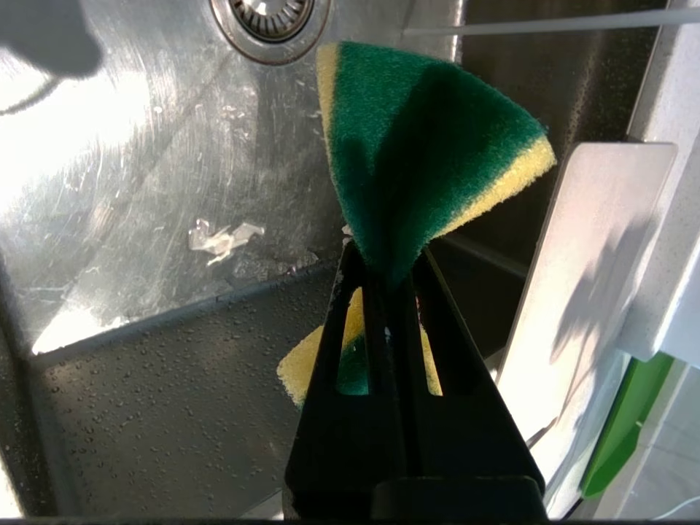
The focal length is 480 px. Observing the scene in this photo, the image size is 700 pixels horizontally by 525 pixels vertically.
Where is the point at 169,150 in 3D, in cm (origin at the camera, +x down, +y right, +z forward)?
(-8.7, -14.0, 36.9)

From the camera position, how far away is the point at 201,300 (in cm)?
43.1

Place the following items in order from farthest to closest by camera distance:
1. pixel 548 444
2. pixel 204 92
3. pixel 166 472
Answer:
1. pixel 548 444
2. pixel 204 92
3. pixel 166 472

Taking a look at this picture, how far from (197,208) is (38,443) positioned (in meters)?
0.203

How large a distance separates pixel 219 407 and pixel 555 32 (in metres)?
0.445

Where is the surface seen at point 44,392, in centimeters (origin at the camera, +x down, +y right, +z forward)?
(9.3, -21.9, 33.5)

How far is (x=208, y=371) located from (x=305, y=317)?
0.353 ft

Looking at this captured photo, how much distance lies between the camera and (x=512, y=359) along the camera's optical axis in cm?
39.4

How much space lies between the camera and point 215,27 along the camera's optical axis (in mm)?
363

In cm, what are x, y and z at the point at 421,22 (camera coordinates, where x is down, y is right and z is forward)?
(-24.6, 7.3, 49.1)

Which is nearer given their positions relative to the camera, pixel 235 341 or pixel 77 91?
pixel 77 91

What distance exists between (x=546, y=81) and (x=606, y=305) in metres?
0.255

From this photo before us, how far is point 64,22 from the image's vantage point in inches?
11.90

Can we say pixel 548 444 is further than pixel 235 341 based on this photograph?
Yes

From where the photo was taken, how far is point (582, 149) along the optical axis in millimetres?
335

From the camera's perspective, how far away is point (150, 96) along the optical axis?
0.347m

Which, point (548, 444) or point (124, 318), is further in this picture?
point (548, 444)

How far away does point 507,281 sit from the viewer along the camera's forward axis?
1.708ft

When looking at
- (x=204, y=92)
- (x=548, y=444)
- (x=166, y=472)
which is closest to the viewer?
(x=166, y=472)

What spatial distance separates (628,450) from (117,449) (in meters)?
1.084

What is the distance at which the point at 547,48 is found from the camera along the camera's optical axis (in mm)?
459

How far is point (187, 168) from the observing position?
38.2cm

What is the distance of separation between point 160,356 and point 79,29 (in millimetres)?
238
